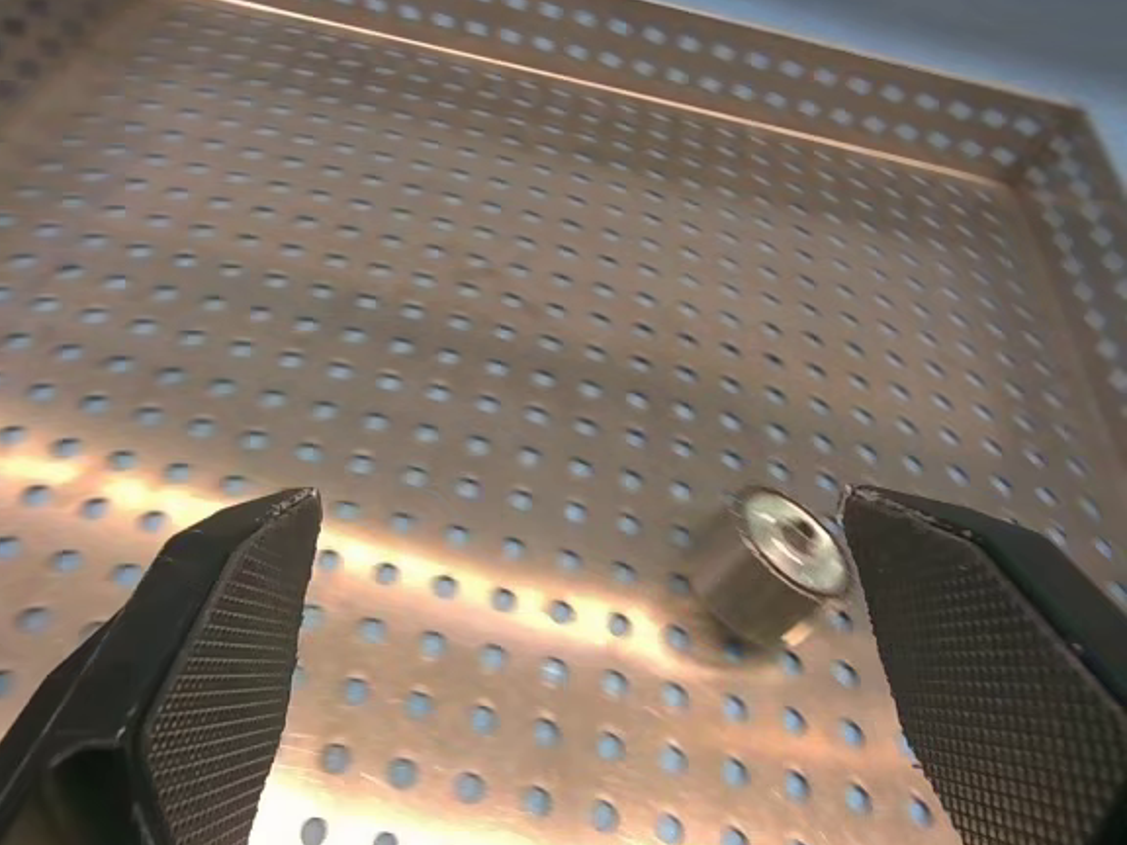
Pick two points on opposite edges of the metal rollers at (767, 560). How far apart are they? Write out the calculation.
Real span: about 4.2 cm
Edge pixels: (705, 616), (814, 519)
Span in the image = sqrt((814 - 705)^2 + (616 - 519)^2) = 146 px
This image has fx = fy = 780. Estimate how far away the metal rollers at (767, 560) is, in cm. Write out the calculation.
Depth = focal length * real span / span in the image = 780 * 4.2 / 146 = 22.4 cm
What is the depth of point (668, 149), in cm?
35.7
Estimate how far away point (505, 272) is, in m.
0.295
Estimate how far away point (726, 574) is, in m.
0.217
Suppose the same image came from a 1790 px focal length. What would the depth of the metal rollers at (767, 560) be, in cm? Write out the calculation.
Depth = focal length * real span / span in the image = 1790 * 4.2 / 146 = 51.5 cm
